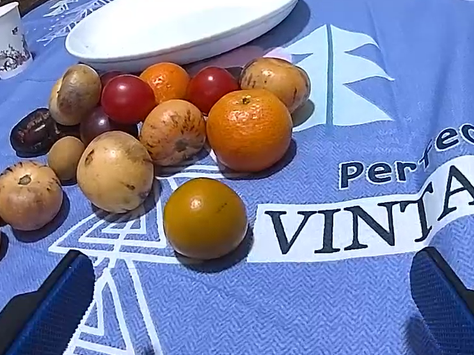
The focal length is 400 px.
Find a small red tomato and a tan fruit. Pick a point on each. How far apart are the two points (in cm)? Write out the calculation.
Small red tomato: pixel (213, 82), depth: about 23.6 cm
Tan fruit: pixel (174, 128), depth: about 21.9 cm
Offset in the image plane: about 3.5 cm
Depth offset = 23.6 - 21.9 = 1.7 cm
Distance = sqrt(offset in the image plane^2 + depth offset^2) = sqrt(3.5^2 + 1.7^2) = 3.9 cm
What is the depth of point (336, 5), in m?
0.401
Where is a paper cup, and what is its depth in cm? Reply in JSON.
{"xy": [0, 35], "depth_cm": 40.1}
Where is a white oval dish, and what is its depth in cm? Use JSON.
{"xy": [196, 15], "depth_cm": 43.1}
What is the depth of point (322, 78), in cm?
28.8
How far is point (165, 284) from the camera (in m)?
0.169
